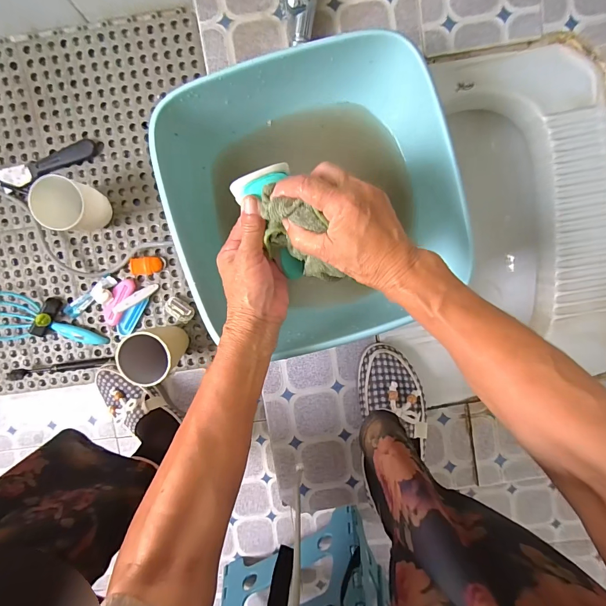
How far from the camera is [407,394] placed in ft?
1.554

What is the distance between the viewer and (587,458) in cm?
23.5

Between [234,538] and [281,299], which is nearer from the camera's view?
[281,299]

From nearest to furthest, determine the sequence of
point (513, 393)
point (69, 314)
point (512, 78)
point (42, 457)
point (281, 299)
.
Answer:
point (513, 393), point (281, 299), point (42, 457), point (512, 78), point (69, 314)

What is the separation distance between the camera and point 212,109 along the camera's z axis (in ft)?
1.333

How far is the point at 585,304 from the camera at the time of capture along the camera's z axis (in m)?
0.513

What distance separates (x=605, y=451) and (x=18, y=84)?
87.2cm

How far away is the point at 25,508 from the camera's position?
1.205 feet

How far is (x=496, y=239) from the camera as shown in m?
0.603

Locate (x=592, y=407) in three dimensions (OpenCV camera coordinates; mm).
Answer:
(199, 72, 237)

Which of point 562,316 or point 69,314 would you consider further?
point 69,314

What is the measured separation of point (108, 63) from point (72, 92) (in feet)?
0.252

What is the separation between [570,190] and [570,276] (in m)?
0.125

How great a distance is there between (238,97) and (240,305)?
261 millimetres

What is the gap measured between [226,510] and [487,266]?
0.576 metres

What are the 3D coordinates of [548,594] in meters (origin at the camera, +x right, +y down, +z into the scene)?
(0.116, 0.138, 0.163)

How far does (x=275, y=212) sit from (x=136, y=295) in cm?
39.2

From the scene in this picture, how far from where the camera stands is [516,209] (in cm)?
56.3

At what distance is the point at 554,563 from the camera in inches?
7.37

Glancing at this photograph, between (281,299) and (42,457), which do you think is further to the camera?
(42,457)

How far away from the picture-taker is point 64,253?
1.961 ft

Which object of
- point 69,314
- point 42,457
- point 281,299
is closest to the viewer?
point 281,299

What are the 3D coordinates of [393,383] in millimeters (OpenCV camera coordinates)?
(123, 110, 468)
